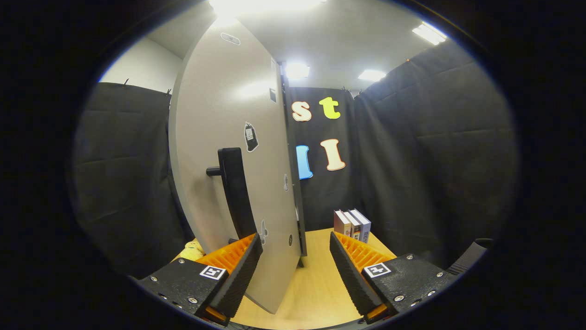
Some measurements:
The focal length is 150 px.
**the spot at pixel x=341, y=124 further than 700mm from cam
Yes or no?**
yes

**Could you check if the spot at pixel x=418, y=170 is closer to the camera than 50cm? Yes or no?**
no

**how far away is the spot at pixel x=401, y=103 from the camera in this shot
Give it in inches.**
29.0in

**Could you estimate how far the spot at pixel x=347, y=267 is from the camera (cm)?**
8.2cm

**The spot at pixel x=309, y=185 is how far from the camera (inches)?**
47.9in

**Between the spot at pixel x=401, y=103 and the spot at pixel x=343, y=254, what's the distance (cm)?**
108.7cm

